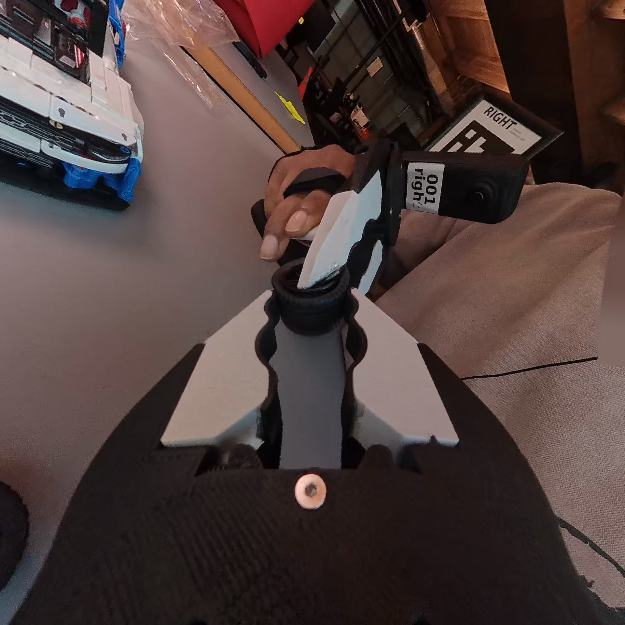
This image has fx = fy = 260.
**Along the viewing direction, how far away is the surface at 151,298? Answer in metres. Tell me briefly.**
The surface at 151,298 sits 0.170 m from the camera.

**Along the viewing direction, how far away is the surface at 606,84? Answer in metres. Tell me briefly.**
The surface at 606,84 sits 3.126 m from the camera.

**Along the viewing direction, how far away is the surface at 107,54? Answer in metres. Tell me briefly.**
The surface at 107,54 sits 0.187 m from the camera.

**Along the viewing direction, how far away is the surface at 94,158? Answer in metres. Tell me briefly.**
The surface at 94,158 sits 0.156 m from the camera.

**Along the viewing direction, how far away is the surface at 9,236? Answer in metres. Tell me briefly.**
The surface at 9,236 sits 0.130 m from the camera.

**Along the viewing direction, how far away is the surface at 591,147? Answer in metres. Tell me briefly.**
The surface at 591,147 sits 3.580 m from the camera.

